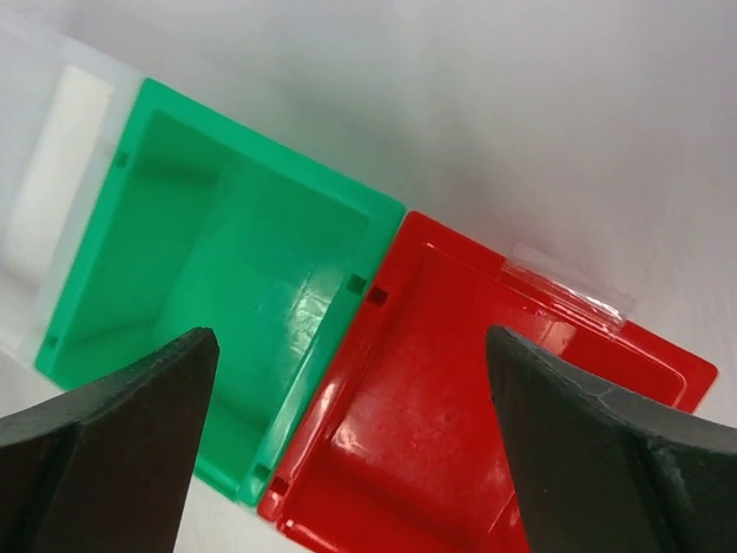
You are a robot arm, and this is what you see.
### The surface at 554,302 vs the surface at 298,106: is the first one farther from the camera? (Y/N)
N

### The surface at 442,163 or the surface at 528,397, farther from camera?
That's the surface at 442,163.

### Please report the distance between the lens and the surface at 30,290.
It's roughly 314 mm from the lens.

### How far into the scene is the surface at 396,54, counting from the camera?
Looks like 261 mm.

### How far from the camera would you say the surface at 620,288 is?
Roughly 251 mm.

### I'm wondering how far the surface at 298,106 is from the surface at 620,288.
roughly 189 mm

